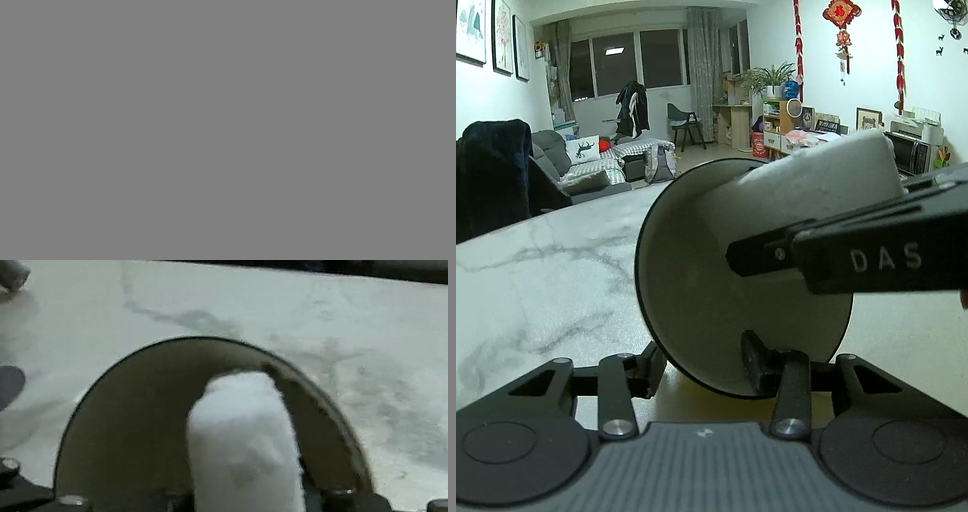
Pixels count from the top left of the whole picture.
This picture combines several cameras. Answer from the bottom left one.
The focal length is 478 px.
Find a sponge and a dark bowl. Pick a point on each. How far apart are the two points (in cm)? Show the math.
Sponge: pixel (249, 489), depth ≈ 7.8 cm
Dark bowl: pixel (135, 425), depth ≈ 16.1 cm
Offset in the image plane ≈ 4.3 cm
Depth offset = 16.1 - 7.8 = 8.3 cm
Total distance = √(offset in the image plane² + depth offset²) = √(4.3² + 8.3²) = 9.3 cm
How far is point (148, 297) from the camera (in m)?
0.506
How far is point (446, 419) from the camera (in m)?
0.281
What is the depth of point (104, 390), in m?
0.162
